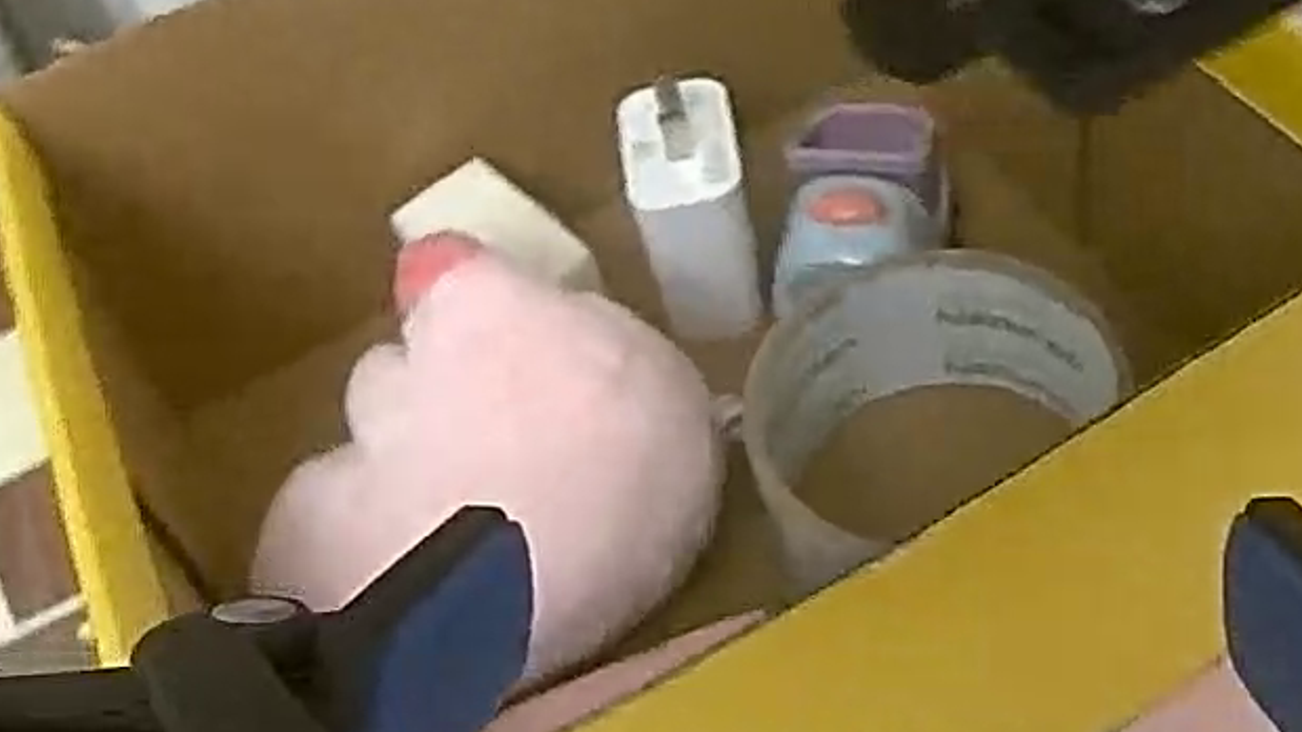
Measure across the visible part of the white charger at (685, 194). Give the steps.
Physical size: about 6.7 cm
Edge pixels: (668, 81), (708, 339)
Apparent size = sqrt((708 - 668)^2 + (339 - 81)^2) = 261 px
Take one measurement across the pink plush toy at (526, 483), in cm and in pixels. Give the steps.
Physical size: about 7.8 cm
Edge pixels: (346, 405), (695, 557)
Apparent size = sqrt((695 - 346)^2 + (557 - 405)^2) = 381 px
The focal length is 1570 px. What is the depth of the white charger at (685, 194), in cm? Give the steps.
Depth = focal length * physical size / apparent size = 1570 * 6.7 / 261 = 40.3 cm
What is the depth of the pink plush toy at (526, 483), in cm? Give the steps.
Depth = focal length * physical size / apparent size = 1570 * 7.8 / 381 = 32.1 cm
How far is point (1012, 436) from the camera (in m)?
0.37
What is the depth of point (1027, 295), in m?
0.35
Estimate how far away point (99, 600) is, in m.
0.22
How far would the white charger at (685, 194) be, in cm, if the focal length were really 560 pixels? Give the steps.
Depth = focal length * physical size / apparent size = 560 * 6.7 / 261 = 14.4 cm
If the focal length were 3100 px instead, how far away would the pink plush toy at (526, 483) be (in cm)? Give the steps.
Depth = focal length * physical size / apparent size = 3100 * 7.8 / 381 = 63.5 cm
